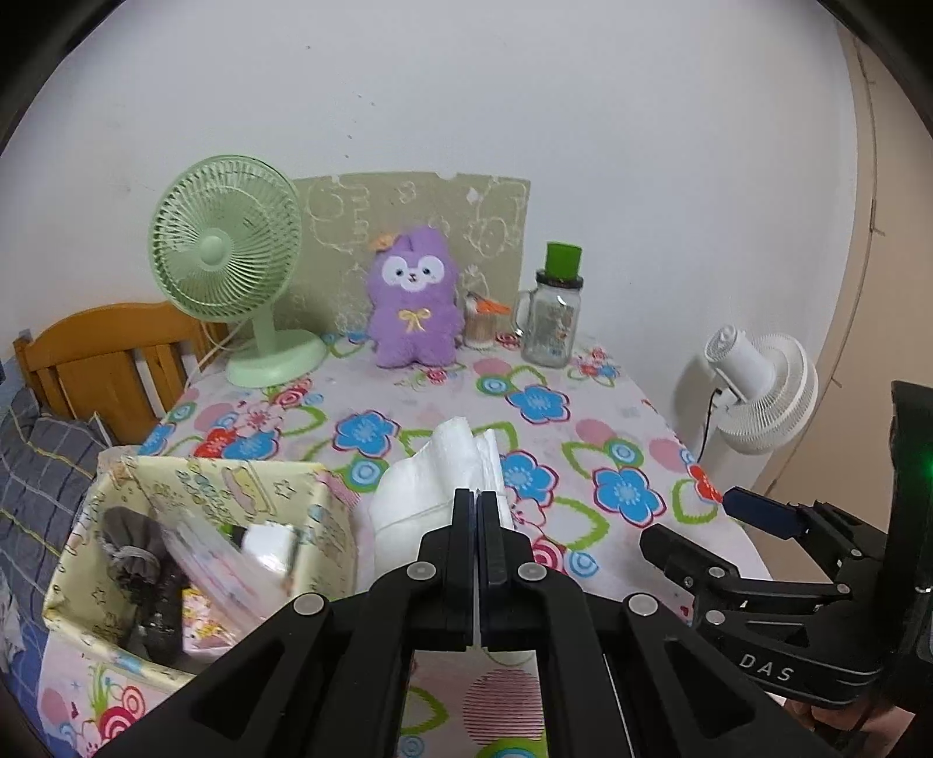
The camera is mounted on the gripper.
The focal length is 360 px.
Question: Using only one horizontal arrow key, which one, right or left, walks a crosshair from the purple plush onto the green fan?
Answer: left

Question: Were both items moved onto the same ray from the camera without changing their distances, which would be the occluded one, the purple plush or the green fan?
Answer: the purple plush

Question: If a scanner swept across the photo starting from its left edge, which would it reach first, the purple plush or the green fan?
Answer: the green fan

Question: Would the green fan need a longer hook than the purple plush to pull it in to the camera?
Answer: no

